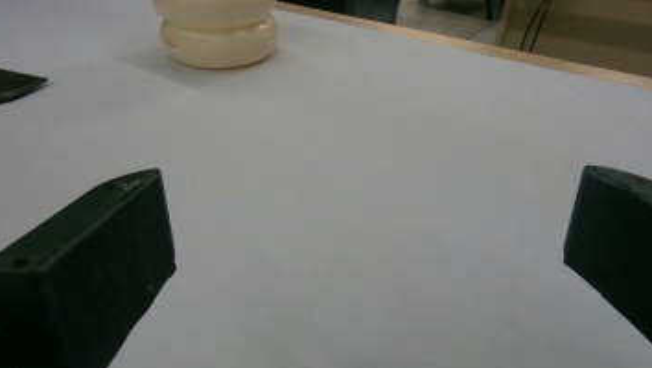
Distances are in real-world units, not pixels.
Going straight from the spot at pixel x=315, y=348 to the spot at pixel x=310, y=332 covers 0.7 centimetres.
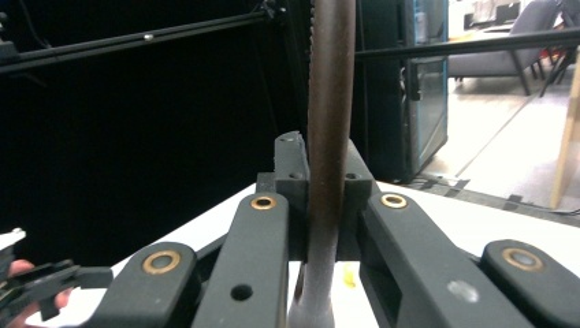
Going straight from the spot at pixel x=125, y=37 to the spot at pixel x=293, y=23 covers 68.7 centimetres.
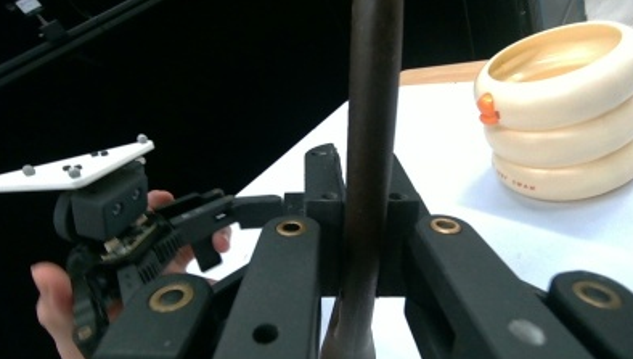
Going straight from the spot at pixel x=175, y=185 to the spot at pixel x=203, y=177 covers 9.3 centimetres.
